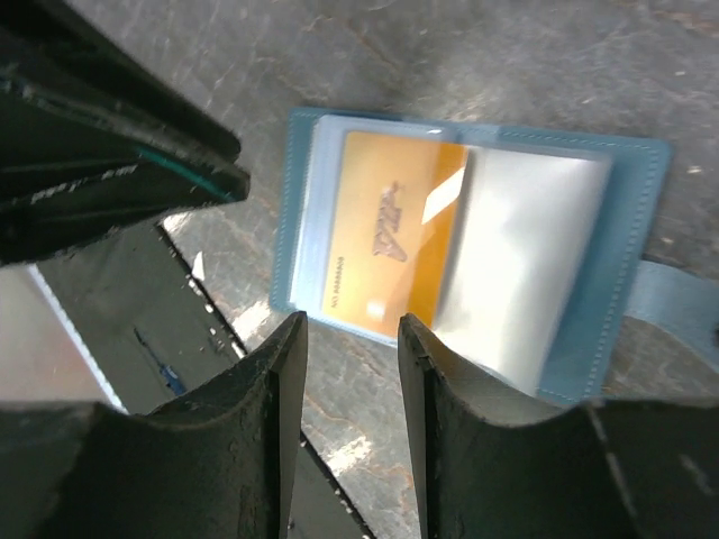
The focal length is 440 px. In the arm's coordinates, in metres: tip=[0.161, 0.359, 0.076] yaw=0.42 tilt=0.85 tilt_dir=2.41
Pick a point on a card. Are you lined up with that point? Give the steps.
Card: at (382, 241)
Spot straight below the gripper: (397, 298)
Offset right in the picture ≈ -0.007 m
Offset up in the picture ≈ 0.024 m
Picture right, in the arm's axes = (cos(yaw), sin(yaw)) = (cos(0.42), sin(0.42)) = (0.913, 0.408)
Picture up, in the arm's axes = (-sin(yaw), cos(yaw)) = (-0.408, 0.913)
Move = offset right * picture right + offset up * picture up = -0.007 * (0.913, 0.408) + 0.024 * (-0.408, 0.913) = (-0.016, 0.019) m
Goal = tip + move = (0.161, 0.359) + (-0.016, 0.019) = (0.145, 0.378) m
Distance to move = sqrt((-0.016)^2 + 0.019^2) = 0.025 m
Lined up (within 0.02 m)? 0.025 >= 0.02, so no
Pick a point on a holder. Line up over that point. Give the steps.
Holder: at (629, 281)
Spot straight below the gripper: (397, 298)
Offset right in the picture ≈ 0.089 m
Offset up in the picture ≈ 0.011 m
Picture right, in the arm's axes = (cos(yaw), sin(yaw)) = (cos(0.42), sin(0.42)) = (0.913, 0.408)
Picture up, in the arm's axes = (-sin(yaw), cos(yaw)) = (-0.408, 0.913)
Move = offset right * picture right + offset up * picture up = 0.089 * (0.913, 0.408) + 0.011 * (-0.408, 0.913) = (0.077, 0.046) m
Goal = tip + move = (0.161, 0.359) + (0.077, 0.046) = (0.238, 0.405) m
Distance to move = sqrt(0.077^2 + 0.046^2) = 0.090 m
Already lined up (within 0.02 m)? 0.090 >= 0.02, so no
